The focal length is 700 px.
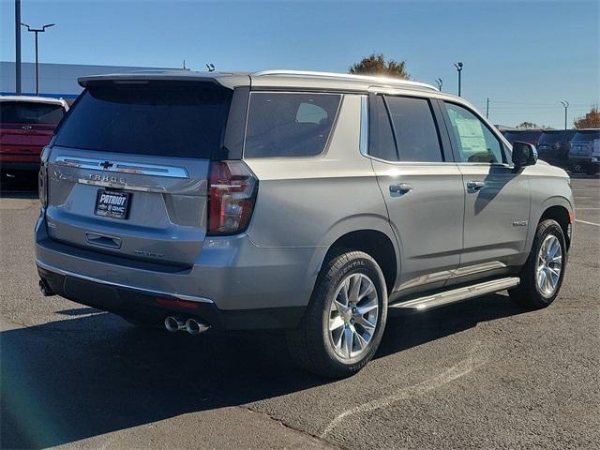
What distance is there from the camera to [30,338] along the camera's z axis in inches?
207

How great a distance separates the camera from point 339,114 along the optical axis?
4.68m

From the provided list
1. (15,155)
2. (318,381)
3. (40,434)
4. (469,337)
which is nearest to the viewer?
(40,434)

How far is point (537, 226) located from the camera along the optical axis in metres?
6.46

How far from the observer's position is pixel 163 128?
421 centimetres

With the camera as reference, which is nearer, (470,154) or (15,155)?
(470,154)

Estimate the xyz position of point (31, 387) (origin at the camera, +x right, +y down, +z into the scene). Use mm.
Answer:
(-1659, 1004, 4328)

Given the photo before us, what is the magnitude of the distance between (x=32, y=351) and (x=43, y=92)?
62645mm

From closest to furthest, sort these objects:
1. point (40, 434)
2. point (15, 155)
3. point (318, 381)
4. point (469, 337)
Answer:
point (40, 434)
point (318, 381)
point (469, 337)
point (15, 155)

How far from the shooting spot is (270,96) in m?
4.28

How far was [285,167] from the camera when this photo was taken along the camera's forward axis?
13.8ft

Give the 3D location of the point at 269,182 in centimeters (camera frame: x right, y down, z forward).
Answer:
(-18, -25, 405)

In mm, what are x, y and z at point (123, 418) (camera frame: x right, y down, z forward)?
(-988, 1083, 3920)

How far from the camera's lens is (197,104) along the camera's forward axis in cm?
414

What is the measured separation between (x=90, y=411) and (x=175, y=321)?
2.30 feet

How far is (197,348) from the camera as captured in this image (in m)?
5.18

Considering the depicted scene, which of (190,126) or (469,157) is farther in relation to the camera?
(469,157)

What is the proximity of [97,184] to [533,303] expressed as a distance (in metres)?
4.16

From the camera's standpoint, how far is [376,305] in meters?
4.76

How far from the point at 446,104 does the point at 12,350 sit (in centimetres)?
383

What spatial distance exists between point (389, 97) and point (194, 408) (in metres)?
2.61

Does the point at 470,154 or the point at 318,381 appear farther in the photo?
the point at 470,154

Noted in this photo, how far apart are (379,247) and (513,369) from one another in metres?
1.26
